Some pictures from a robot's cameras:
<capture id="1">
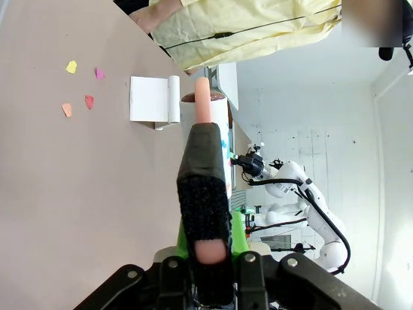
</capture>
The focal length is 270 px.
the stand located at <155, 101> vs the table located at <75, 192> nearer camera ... the table
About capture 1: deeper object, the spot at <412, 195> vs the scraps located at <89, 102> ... the spot at <412, 195>
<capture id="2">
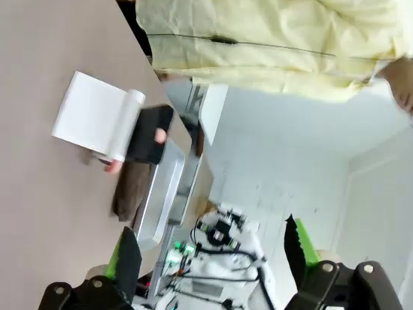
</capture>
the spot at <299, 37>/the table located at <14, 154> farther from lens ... the spot at <299, 37>
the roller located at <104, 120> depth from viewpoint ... 38 cm
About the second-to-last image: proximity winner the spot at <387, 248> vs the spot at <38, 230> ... the spot at <38, 230>
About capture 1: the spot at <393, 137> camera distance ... 285 cm
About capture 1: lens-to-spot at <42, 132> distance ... 34 cm
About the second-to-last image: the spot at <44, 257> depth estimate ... 32 cm
